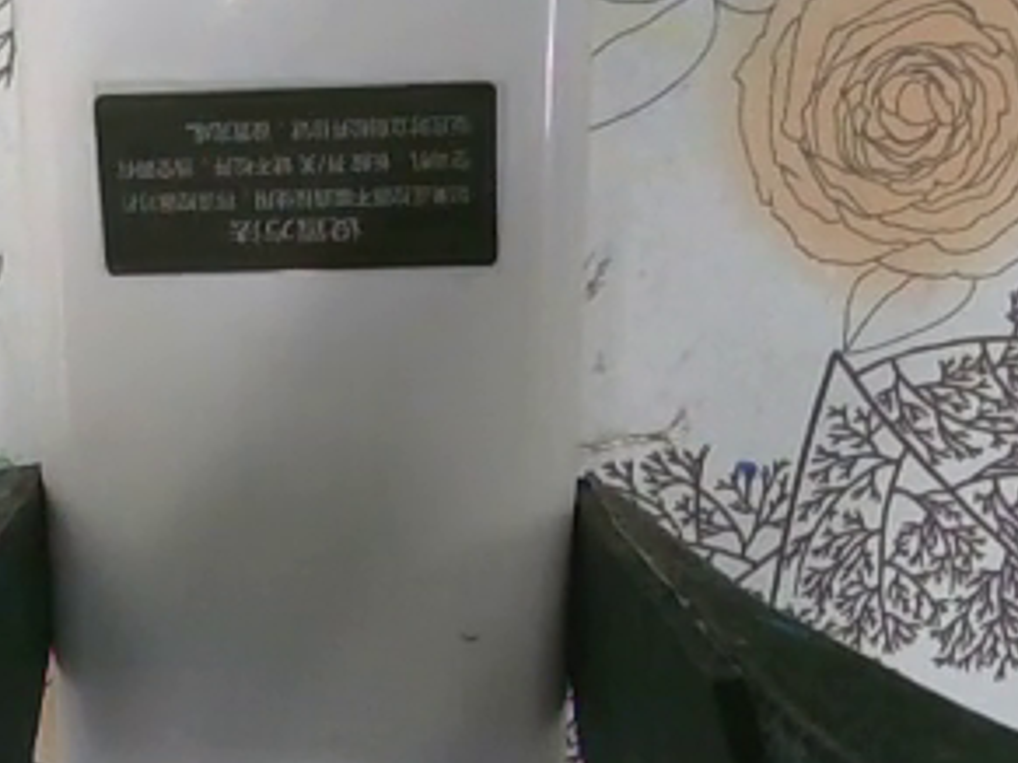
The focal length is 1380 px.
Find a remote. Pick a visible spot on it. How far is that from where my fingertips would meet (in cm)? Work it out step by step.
Where the fingertips would meet: pixel (309, 511), depth: about 14.9 cm
Remote: pixel (299, 369), depth: about 13.1 cm
Ahead = object depth - fingertip depth = 13.1 - 14.9 = -1.8 cm
Right of the fingertips: about -0.1 cm
Down from the fingertips: about -1.6 cm
Distance = sqrt(ahead^2 + right^2 + down^2) = sqrt((-1.8)^2 + (-0.1)^2 + (-1.6)^2) = 2.4 cm
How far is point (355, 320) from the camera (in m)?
0.13
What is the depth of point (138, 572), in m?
0.14
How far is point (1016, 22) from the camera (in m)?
0.14
